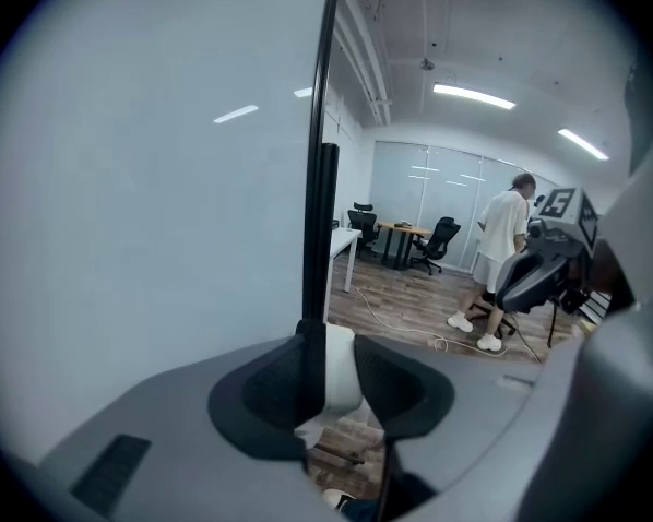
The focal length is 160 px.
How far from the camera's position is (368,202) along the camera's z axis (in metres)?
3.529

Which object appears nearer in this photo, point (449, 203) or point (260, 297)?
point (260, 297)

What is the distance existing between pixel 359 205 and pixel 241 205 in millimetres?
3090

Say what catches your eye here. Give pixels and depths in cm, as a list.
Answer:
- eraser (342, 376): 9.1 cm

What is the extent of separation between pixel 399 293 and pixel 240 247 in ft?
7.768

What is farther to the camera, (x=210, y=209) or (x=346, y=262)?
(x=346, y=262)

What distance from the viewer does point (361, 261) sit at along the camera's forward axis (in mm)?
3092

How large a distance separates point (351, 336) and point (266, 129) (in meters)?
0.145

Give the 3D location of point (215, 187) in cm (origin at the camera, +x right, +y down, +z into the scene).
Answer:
(-5.2, -3.4, 6.4)

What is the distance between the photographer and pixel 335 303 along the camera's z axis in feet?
6.067

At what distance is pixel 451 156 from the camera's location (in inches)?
98.98

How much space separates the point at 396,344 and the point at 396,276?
278.7 centimetres

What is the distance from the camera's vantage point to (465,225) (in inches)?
109.01

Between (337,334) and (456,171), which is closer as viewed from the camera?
(337,334)

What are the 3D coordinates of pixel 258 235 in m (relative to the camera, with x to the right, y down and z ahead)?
(-0.044, -0.016, 0.100)

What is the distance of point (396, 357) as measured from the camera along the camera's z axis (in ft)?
0.222

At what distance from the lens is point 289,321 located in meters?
0.167

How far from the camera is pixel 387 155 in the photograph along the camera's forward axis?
9.995 ft
